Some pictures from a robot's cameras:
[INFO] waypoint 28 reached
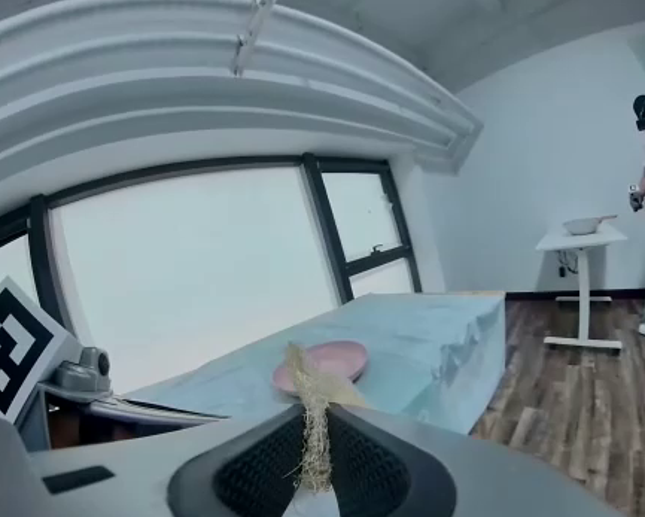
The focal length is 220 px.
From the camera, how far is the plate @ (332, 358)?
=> approx. 59cm
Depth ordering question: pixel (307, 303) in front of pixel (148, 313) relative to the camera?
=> no
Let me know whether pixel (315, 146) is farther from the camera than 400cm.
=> no
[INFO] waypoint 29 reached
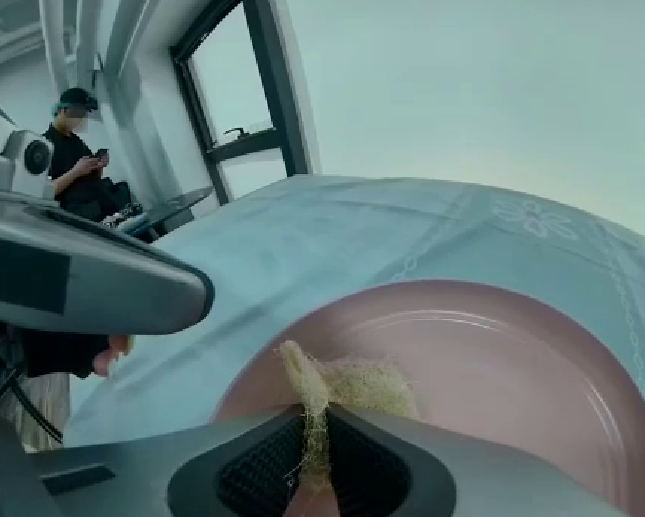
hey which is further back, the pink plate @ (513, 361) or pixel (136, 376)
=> pixel (136, 376)
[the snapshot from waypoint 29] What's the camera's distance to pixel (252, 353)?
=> approx. 17cm
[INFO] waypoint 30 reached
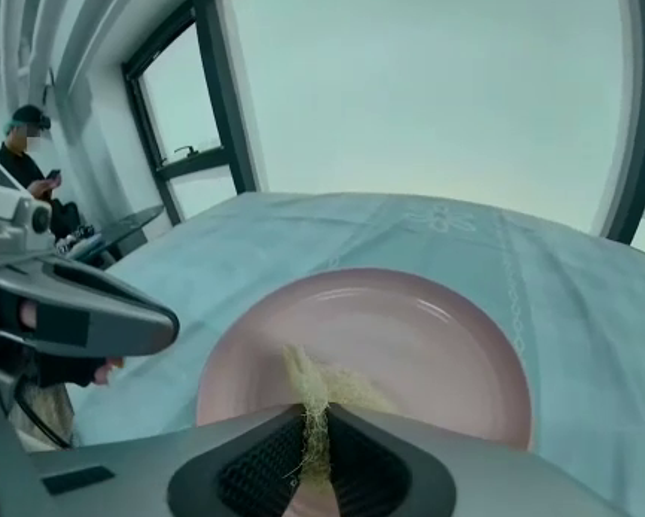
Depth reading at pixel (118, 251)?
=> approx. 108cm
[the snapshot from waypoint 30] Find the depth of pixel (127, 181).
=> approx. 131cm
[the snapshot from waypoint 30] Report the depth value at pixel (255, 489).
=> approx. 5cm
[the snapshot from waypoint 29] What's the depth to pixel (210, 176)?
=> approx. 167cm
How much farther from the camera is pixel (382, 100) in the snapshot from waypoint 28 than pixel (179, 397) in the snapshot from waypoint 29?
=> 138cm
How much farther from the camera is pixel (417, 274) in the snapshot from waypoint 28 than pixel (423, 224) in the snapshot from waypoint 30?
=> 166cm
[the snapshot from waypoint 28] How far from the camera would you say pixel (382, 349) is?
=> approx. 56cm
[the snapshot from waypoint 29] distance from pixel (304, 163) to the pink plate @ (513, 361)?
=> approx. 118cm
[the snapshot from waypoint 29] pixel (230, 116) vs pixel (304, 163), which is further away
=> pixel (230, 116)
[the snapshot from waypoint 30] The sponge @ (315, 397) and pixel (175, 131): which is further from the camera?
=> pixel (175, 131)
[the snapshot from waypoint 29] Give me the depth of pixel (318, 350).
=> approx. 14cm
